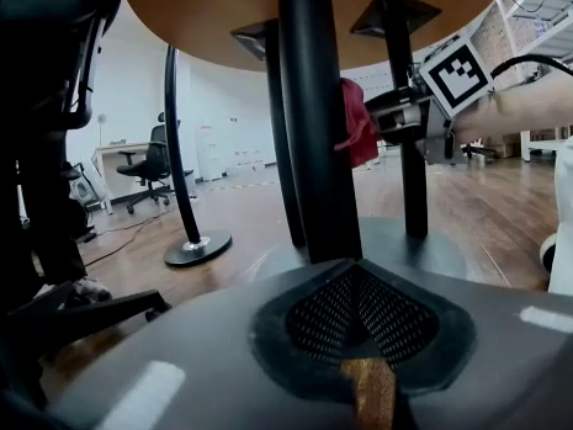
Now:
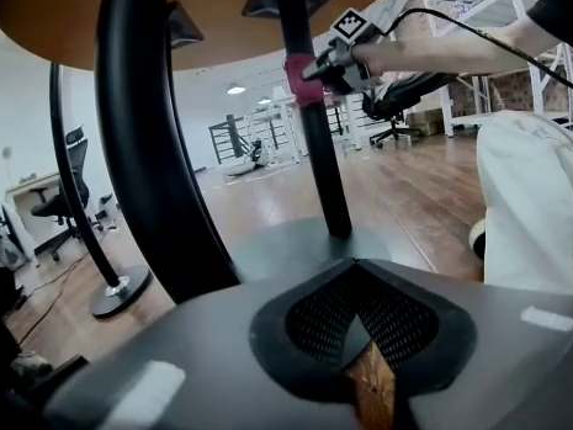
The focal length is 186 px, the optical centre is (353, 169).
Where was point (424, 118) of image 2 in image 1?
[501, 140]
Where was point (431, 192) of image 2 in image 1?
[505, 212]
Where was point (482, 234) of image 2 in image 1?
[552, 246]
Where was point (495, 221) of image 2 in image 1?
[566, 234]
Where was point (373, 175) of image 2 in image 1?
[448, 190]
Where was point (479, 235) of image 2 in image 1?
[549, 247]
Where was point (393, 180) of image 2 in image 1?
[468, 196]
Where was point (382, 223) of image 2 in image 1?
[456, 232]
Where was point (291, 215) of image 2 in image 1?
[367, 213]
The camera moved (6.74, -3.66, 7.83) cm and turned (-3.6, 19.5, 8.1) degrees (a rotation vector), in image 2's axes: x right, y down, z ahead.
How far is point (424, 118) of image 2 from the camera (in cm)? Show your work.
Match in image 1: (501, 140)
Lens distortion: too large to triangulate
Estimated depth ≈ 209.2 cm
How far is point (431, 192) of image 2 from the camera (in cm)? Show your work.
Match in image 1: (505, 212)
Lens distortion: too large to triangulate
Estimated depth ≈ 71.4 cm
